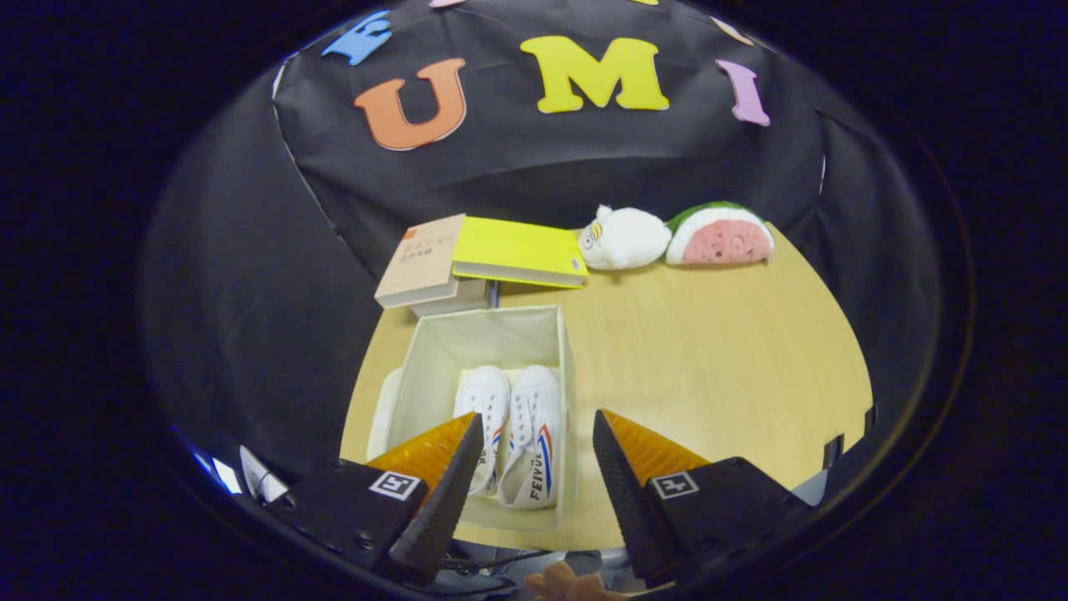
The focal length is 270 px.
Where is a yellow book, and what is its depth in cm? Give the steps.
Location: (510, 251)
Edges: (456, 245), (583, 258)
Apparent size = sqrt((583 - 456)^2 + (258 - 245)^2) = 128 px
Real size ≈ 25.6 cm
Depth = focal length * real size / apparent size = 270 * 25.6 / 128 = 54.0 cm
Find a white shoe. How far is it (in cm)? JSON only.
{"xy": [484, 389], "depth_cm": 35.7}
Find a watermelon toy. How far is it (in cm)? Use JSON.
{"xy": [721, 234], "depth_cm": 43.5}
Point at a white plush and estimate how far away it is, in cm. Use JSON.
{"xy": [624, 239], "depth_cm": 48.4}
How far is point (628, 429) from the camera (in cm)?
11.9
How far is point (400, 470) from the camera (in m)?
0.078
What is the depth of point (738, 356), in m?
0.356
